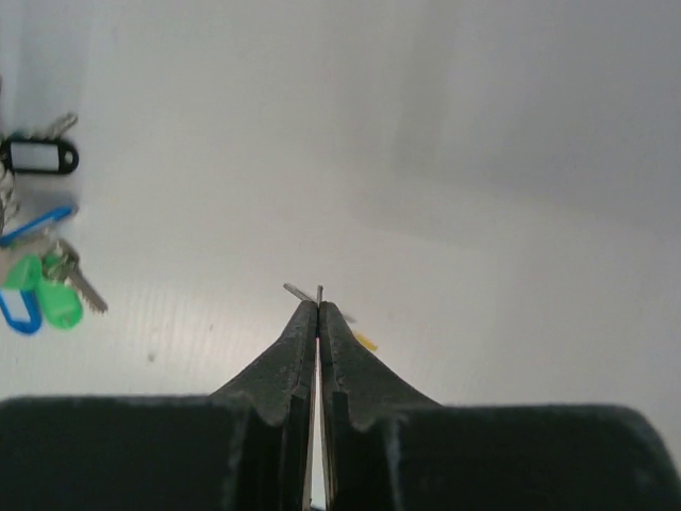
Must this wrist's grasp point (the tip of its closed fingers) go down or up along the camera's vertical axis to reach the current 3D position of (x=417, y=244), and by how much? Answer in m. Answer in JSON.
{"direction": "up", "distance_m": 0.024}

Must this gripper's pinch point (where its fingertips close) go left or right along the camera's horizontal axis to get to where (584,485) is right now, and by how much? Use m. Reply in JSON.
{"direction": "right", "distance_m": 0.024}

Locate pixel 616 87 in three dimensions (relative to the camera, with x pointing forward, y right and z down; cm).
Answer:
(24.2, 14.3, -8.7)

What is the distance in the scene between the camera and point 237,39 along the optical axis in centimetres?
25.2

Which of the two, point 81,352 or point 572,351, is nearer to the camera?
point 572,351

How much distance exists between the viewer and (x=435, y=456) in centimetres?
3.1

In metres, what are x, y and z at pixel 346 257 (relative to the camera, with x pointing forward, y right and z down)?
(0.267, 0.003, 0.001)

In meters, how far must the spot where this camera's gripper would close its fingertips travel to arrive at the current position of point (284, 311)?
0.130

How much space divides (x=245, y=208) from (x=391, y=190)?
0.085 meters

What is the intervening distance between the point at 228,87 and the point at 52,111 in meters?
0.110

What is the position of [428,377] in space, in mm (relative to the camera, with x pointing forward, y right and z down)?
(276, 52, 73)

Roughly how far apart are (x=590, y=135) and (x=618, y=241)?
59 millimetres

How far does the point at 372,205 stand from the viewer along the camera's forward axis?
0.857 feet

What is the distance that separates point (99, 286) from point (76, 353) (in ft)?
0.166

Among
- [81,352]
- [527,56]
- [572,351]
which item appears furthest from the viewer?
[81,352]

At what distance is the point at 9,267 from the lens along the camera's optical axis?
24.9cm

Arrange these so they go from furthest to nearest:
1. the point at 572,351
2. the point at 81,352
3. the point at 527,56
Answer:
the point at 81,352 > the point at 572,351 > the point at 527,56

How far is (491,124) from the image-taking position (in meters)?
0.249

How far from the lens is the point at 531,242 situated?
258mm

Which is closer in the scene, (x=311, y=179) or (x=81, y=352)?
(x=311, y=179)

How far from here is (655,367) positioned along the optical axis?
0.264m

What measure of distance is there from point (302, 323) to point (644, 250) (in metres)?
0.222

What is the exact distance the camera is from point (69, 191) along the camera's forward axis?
274 millimetres

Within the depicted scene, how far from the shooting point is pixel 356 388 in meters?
0.079

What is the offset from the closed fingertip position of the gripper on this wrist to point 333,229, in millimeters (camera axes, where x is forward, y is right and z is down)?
(116, 4, -32)

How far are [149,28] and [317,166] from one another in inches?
4.90
